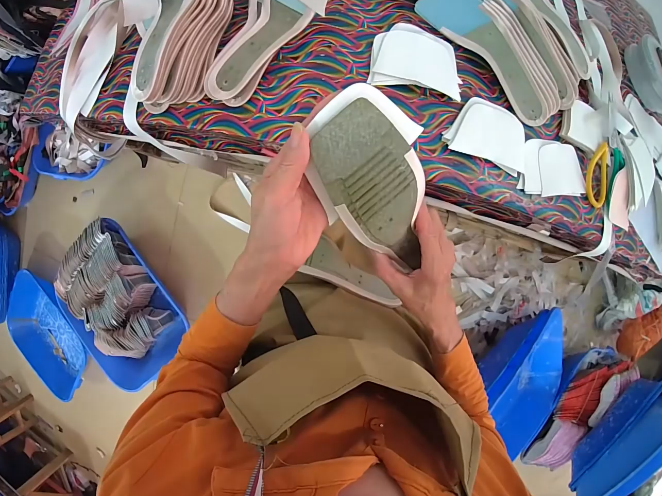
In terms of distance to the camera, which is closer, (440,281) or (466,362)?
(440,281)

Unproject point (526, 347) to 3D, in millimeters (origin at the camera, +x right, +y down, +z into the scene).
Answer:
(635, 317, 837)

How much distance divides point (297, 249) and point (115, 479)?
23.8 cm

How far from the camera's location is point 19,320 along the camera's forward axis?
1077mm

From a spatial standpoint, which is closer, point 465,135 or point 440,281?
point 440,281

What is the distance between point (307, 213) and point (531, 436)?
4.665 ft

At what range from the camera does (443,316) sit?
35.0cm

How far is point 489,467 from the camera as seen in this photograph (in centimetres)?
20.7

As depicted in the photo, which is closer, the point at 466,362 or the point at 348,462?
the point at 348,462

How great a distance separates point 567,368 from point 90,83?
1796mm

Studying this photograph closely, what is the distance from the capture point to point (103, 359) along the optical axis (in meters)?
1.022

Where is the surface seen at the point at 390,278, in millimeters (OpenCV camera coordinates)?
(62, 31, 324)

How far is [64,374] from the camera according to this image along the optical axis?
1.145 m

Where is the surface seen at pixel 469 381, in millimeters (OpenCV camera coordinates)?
(191, 179, 371)

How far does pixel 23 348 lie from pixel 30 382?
718 mm

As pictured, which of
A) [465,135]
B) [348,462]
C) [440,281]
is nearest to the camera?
[348,462]

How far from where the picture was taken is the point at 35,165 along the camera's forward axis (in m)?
0.920

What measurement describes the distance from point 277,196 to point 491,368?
0.939 m

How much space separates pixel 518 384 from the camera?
3.719 feet

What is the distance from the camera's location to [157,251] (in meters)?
1.135

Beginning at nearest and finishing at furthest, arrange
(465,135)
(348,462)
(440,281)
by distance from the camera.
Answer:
(348,462) → (440,281) → (465,135)

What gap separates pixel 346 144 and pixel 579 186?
410 millimetres

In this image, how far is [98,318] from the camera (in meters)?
0.898
